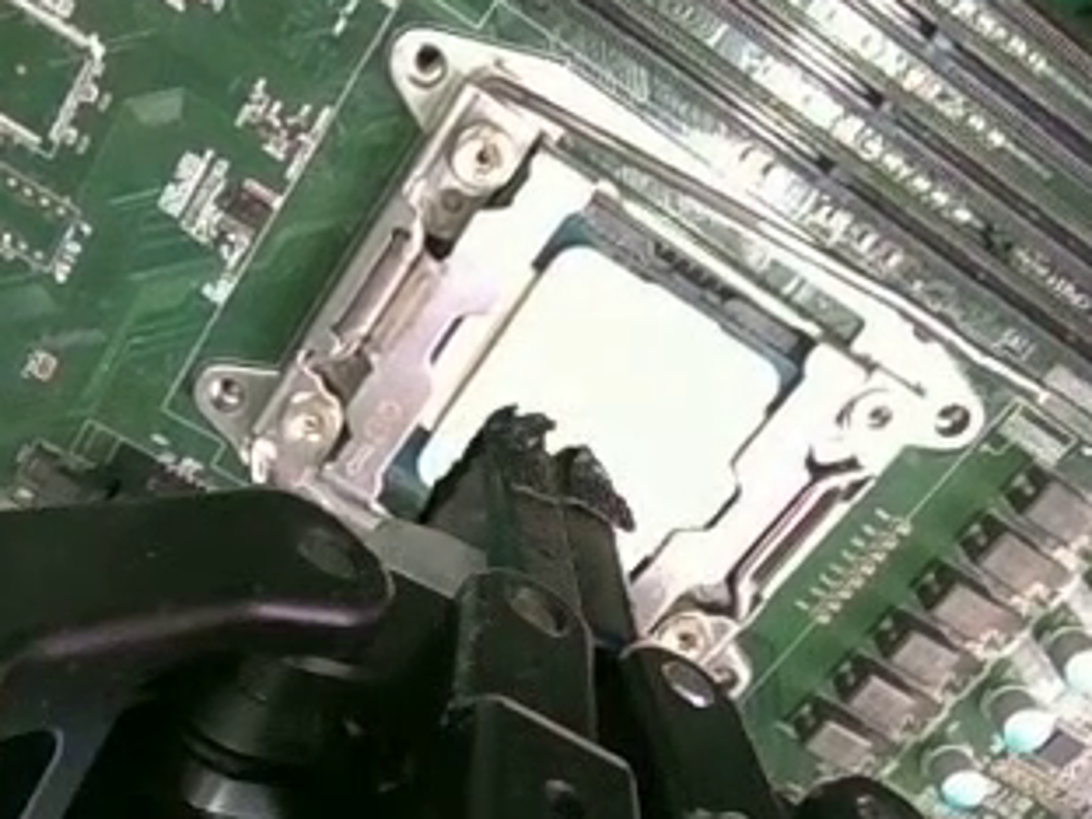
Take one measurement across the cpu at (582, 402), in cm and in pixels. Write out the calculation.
Actual size: about 4.2 cm
Edge pixels: (492, 353), (735, 485)
Apparent size = sqrt((735 - 492)^2 + (485 - 353)^2) = 277 px
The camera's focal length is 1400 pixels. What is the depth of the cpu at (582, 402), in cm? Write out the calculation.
Depth = focal length * actual size / apparent size = 1400 * 4.2 / 277 = 21.2 cm
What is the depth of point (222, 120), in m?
0.189
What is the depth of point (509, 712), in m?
0.099
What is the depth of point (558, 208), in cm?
18.7
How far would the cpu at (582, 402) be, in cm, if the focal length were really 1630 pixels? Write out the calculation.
Depth = focal length * actual size / apparent size = 1630 * 4.2 / 277 = 24.7 cm
